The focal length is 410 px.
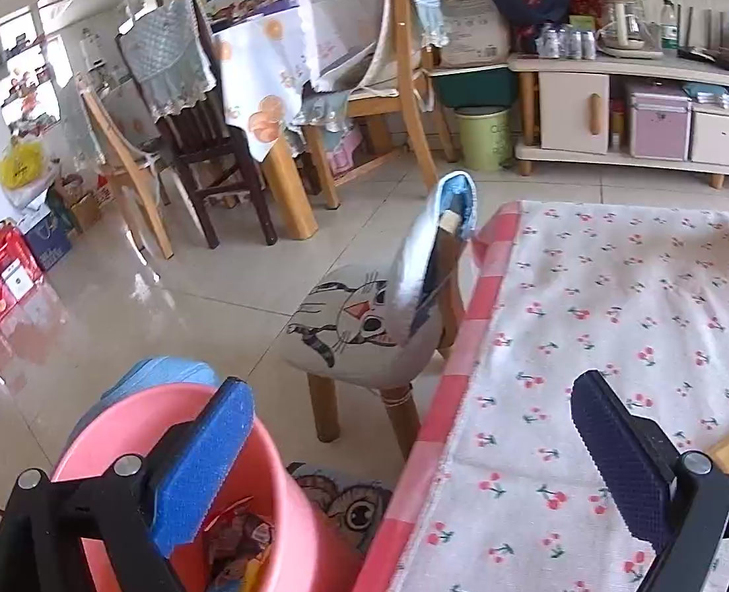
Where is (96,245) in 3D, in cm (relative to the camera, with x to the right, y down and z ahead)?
(-178.1, -28.7, 222.8)

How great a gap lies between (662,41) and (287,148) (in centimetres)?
142.8

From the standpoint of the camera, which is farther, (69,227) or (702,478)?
(69,227)

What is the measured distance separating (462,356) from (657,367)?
14.7 centimetres

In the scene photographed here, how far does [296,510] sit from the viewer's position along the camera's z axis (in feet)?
0.667

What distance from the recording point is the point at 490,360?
28.2cm

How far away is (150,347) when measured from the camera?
4.045ft

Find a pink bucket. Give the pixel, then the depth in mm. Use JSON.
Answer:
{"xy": [286, 581], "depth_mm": 165}

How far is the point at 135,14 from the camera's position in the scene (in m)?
3.352

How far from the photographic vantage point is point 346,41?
1.140 meters

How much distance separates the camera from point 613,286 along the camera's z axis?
29.6 cm

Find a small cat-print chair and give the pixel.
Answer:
(378, 324)

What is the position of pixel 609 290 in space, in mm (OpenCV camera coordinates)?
(204, -2, 294)

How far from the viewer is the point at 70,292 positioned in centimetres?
181.8

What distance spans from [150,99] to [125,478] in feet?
4.742

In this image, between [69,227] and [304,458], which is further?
[69,227]

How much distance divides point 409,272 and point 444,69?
126.8 cm

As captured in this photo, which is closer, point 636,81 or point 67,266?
point 636,81

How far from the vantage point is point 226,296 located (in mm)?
1318
